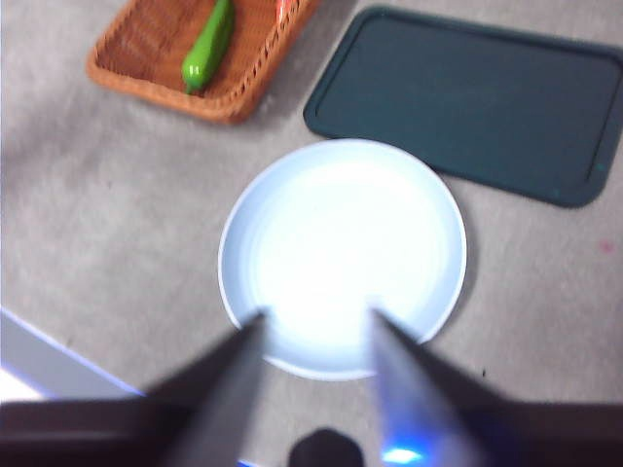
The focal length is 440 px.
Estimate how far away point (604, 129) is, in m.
0.358
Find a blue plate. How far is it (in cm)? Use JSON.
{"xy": [341, 175], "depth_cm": 40.0}
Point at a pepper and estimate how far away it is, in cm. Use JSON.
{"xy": [207, 44], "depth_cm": 44.1}
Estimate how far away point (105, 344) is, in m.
0.381
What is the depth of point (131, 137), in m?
0.469
